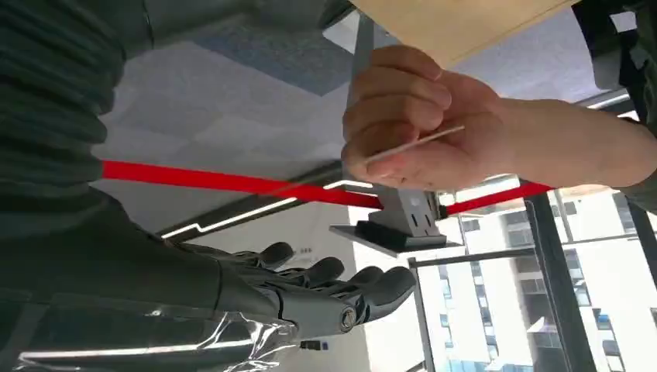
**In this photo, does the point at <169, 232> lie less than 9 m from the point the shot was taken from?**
Yes.

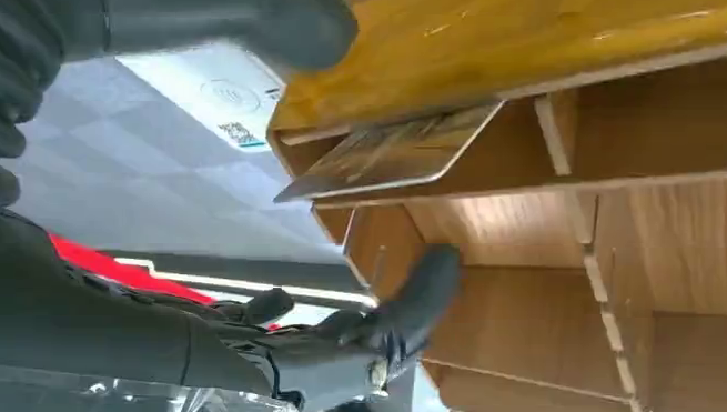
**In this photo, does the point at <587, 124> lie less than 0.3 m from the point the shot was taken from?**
Yes.

